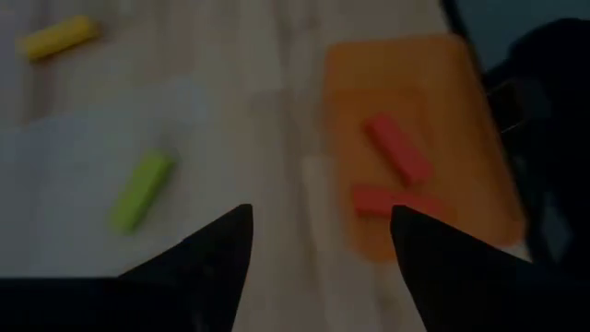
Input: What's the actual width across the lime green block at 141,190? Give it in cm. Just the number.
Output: 2.6
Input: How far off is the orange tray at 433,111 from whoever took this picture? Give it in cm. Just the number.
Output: 30.2
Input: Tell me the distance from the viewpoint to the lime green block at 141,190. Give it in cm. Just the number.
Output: 27.1
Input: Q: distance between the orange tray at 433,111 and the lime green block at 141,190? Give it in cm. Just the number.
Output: 29.3
